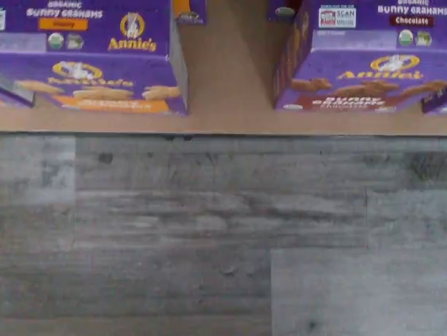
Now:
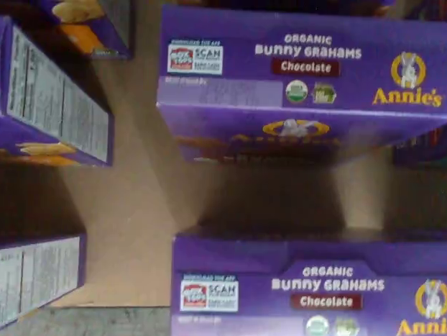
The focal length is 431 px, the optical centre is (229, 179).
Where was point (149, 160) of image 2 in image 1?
[234, 20]
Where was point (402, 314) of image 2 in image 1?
out of view
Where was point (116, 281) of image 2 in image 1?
[211, 115]
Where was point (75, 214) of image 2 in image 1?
hidden
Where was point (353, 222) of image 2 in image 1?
hidden
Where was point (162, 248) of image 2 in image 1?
[246, 90]
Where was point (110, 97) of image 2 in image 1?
out of view
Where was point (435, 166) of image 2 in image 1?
out of view
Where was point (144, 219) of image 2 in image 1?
[231, 67]
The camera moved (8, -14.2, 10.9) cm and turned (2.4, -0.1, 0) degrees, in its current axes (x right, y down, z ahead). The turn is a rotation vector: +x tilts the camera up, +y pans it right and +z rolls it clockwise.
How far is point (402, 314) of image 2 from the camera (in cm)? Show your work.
Same point in image 1: out of view, so can't triangulate
Estimated depth ~ 18.5 cm
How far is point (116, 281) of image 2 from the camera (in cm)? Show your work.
Same point in image 1: (211, 115)
Lens distortion: small
With the camera's turn undone = (211, 115) rotated by (-2.4, 0.1, 0) degrees = (212, 133)
Shift in y = 133 - 281 = -148 px
Pixels from centre = 133 - 179 = -46 px
Depth = (focal length * move down - pixels from centre * move ahead) / shift = (431 * (-14.2) - (-46) * 10.9) / (-148) = (-6120.2 - (-501.4)) / (-148) = -5618.8 / (-148) = 38.0 cm
